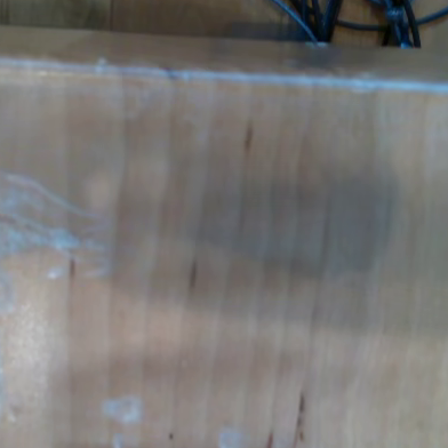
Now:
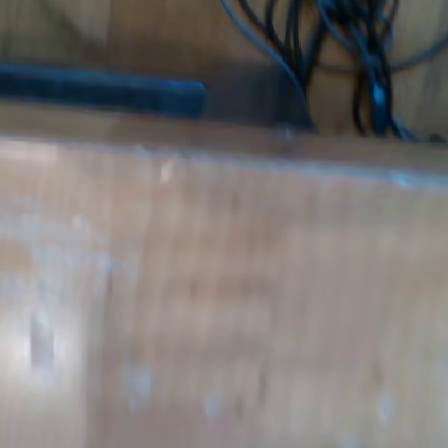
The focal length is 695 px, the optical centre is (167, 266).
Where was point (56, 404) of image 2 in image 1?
[10, 440]
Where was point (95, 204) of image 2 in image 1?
[43, 151]
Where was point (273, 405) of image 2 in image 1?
[316, 436]
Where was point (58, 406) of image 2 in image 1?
[14, 443]
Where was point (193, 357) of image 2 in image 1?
[199, 371]
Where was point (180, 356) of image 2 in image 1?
[179, 370]
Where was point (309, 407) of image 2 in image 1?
[367, 438]
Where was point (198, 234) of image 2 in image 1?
[198, 193]
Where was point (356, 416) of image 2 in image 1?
out of view
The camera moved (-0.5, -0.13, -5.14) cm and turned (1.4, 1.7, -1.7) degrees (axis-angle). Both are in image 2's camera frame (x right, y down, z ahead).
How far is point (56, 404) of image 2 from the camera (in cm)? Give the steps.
In image 1: (10, 440)
Lens distortion: small
Without the rotation = (10, 440) rotated by (-1.4, -1.7, 1.7) degrees = (-18, 454)
Shift in x = -18 - 56 = -74 px
Pixels from centre = -18 - 167 = -185 px
Depth = (focal length * move right - pixels from centre * move ahead) / shift = (695 * (-0.5) - (-185) * (-5.14)) / (-74) = (-347.5 - 950.9) / (-74) = -1298.4 / (-74) = 17.5 cm
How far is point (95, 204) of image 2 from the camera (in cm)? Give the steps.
In image 1: (43, 151)
Lens distortion: small
Without the rotation = (43, 151) rotated by (-1.4, -1.7, 1.7) degrees = (25, 164)
Shift in x = 25 - 95 = -70 px
Pixels from centre = 25 - 167 = -142 px
Depth = (focal length * move right - pixels from centre * move ahead) / shift = (695 * (-0.5) - (-142) * (-5.14)) / (-70) = (-347.5 - 729.88) / (-70) = -1077.38 / (-70) = 15.4 cm
